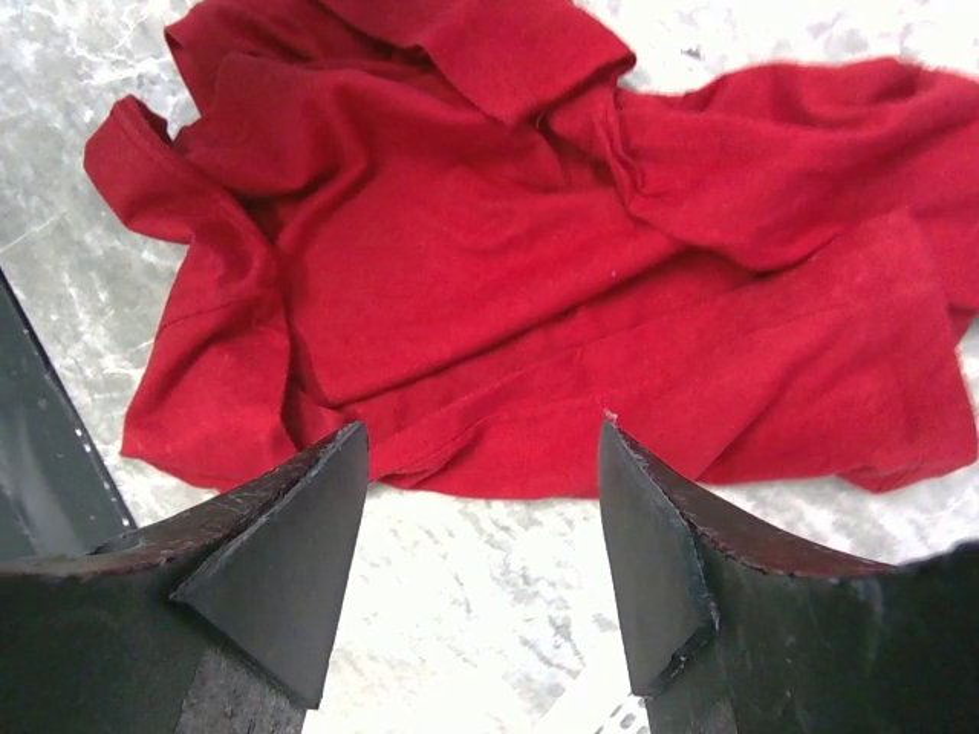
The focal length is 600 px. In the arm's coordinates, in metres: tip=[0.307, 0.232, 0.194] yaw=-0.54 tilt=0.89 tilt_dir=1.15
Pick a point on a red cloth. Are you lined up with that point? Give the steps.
Red cloth: at (474, 248)
Spot straight below the gripper: (543, 401)
Offset right in the picture ≈ -0.036 m
Offset up in the picture ≈ 0.082 m
Picture right, in the arm's axes = (cos(yaw), sin(yaw)) = (cos(-0.54), sin(-0.54)) = (0.858, -0.514)
Picture up, in the arm's axes = (-sin(yaw), cos(yaw)) = (0.514, 0.858)
Move = offset right × picture right + offset up × picture up = -0.036 × (0.858, -0.514) + 0.082 × (0.514, 0.858) = (0.011, 0.089) m
Target = tip + move = (0.307, 0.232) + (0.011, 0.089) = (0.318, 0.321) m
Length of the move = √(0.011² + 0.089²) = 0.090 m
Lined up (within 0.02 m)? 0.090 ≥ 0.02, so no
